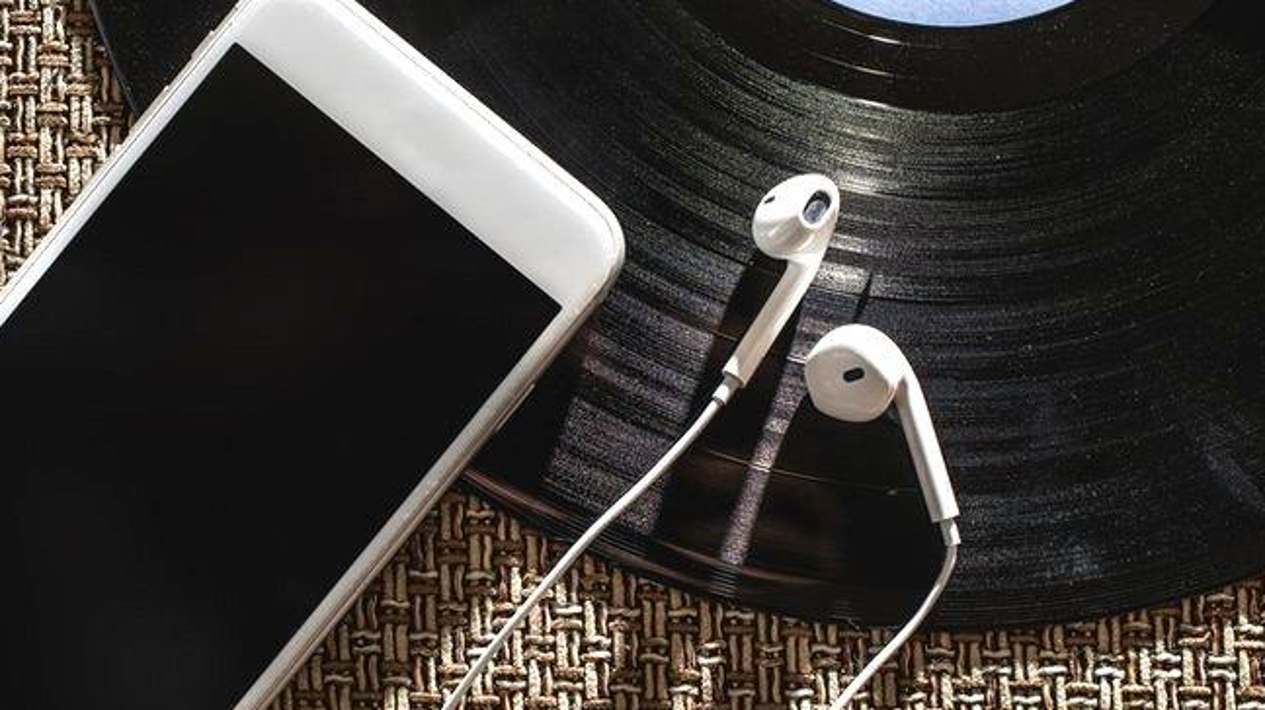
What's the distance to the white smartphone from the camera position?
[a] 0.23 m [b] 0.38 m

b

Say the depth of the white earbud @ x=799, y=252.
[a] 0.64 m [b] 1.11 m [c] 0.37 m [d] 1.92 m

c

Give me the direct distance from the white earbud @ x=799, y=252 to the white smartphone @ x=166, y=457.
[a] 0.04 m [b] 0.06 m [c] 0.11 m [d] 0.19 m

c

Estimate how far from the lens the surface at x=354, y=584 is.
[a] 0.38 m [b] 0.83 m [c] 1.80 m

a

